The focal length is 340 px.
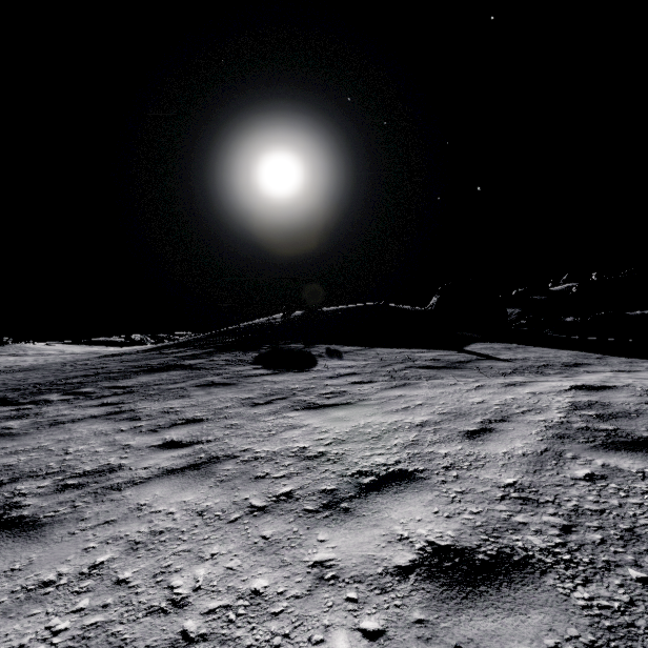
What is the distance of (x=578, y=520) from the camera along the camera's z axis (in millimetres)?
2028

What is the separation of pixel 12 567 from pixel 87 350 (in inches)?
1574

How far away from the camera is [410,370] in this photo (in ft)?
27.8

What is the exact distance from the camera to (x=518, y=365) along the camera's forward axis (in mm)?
8491

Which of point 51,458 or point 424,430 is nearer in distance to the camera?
point 424,430

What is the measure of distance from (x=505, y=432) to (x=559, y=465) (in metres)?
0.76

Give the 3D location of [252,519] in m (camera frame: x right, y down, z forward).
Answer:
(-0.53, 1.46, 2.48)

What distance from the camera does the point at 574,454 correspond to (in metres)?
2.82

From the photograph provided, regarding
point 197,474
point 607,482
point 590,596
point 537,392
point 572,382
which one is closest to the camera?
point 590,596

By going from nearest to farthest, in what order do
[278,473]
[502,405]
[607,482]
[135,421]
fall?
[607,482], [278,473], [502,405], [135,421]

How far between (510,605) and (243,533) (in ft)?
5.32

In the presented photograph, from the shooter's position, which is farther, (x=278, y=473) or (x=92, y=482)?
(x=92, y=482)

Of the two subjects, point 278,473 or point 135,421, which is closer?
point 278,473

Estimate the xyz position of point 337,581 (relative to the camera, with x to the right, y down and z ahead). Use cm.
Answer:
(7, 136, 176)

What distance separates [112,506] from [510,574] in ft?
10.5

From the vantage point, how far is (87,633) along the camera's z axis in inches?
64.7

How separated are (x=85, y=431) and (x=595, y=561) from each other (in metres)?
6.77

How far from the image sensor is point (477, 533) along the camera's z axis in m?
1.98

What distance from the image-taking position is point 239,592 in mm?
1773

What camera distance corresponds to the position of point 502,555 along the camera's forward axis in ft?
5.91

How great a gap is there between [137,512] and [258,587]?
5.35ft

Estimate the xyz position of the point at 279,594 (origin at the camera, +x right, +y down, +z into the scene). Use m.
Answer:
(-0.23, 1.40, 1.72)

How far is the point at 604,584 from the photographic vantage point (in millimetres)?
1579
